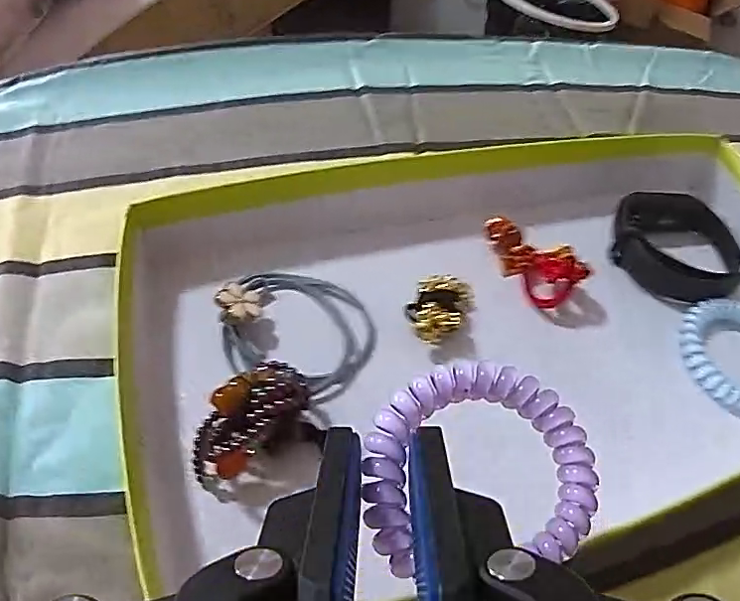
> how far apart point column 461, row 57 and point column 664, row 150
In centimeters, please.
14.0
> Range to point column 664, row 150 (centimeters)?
26.3
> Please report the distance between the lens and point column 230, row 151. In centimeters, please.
27.9
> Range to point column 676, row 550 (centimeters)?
17.0
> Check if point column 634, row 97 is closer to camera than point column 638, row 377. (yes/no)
No.
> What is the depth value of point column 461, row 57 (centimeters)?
34.4
